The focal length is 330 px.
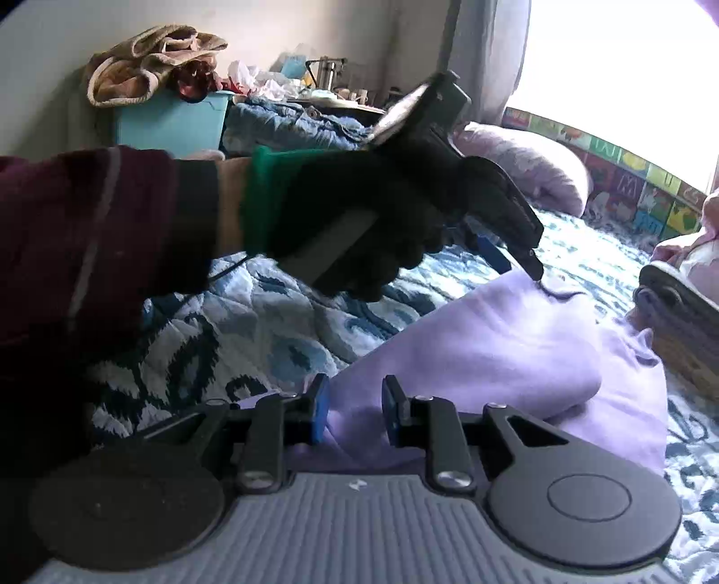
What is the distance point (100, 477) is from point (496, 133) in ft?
4.81

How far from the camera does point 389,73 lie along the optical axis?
1.82 meters

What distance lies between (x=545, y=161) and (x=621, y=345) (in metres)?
1.05

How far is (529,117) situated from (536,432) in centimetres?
187.4

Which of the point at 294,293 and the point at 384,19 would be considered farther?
the point at 384,19

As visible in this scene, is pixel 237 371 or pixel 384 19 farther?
pixel 384 19

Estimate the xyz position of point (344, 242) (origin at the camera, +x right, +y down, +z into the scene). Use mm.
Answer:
(-8, -36, 196)

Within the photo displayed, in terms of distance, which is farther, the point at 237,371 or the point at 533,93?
the point at 533,93

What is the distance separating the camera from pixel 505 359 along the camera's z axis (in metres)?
0.19

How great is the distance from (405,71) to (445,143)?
6.769 ft

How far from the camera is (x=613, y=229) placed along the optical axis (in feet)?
3.87

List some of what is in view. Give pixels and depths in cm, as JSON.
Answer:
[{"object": "blue-and-white patterned quilt", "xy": [279, 333], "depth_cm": 21.7}]

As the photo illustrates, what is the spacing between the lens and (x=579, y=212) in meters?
1.01

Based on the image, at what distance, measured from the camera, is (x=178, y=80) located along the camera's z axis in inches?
32.46

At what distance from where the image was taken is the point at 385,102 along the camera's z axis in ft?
5.75

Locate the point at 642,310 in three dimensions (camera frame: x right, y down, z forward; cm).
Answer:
(36.6, 0.9, 31.7)

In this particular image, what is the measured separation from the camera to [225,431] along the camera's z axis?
0.256ft

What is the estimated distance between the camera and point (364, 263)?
0.679ft
